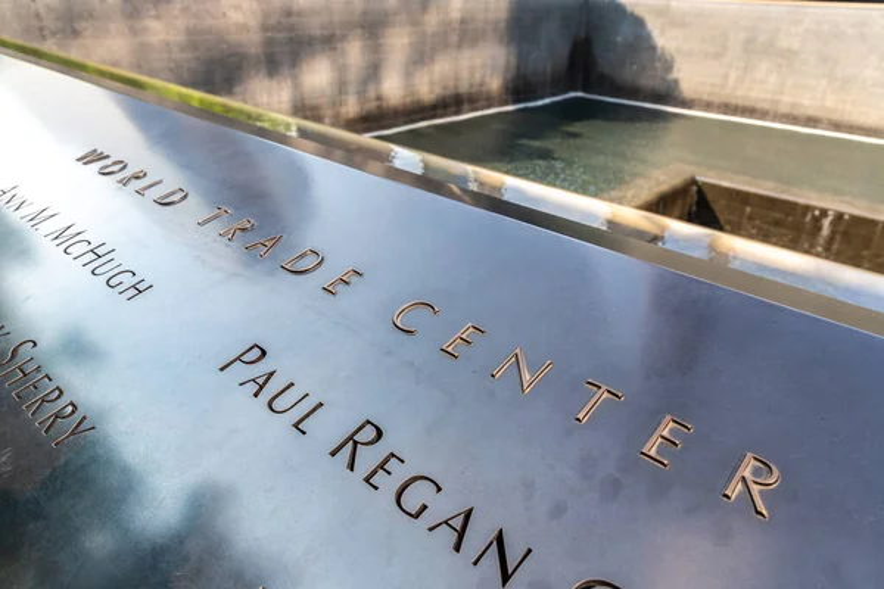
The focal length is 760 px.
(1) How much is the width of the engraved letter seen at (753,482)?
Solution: 1.0 inches
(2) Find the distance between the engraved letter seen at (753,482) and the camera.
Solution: 16.6 inches
